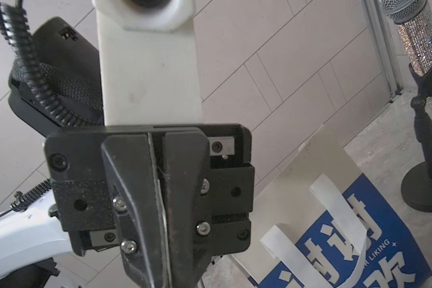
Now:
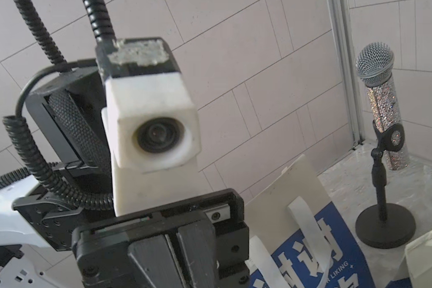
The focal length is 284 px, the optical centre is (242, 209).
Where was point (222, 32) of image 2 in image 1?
[223, 2]
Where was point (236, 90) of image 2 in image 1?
[248, 63]
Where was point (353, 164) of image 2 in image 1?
[392, 119]
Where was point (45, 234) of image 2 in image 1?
moved
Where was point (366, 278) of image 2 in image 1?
[415, 254]
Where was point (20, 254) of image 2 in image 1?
[56, 272]
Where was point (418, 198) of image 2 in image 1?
out of view
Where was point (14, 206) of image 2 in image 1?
moved
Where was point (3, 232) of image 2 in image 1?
moved
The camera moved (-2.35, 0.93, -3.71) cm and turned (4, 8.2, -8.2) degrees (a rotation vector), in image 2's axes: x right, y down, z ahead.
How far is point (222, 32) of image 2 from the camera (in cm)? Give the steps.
Match in image 1: (223, 2)
Lens distortion: small, but non-square pixels can throw off triangulation
Depth by eye ≈ 65.7 cm
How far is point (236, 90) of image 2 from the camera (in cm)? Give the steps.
Match in image 1: (248, 63)
Lens distortion: small, but non-square pixels can throw off triangulation
Depth by eye ≈ 71.8 cm
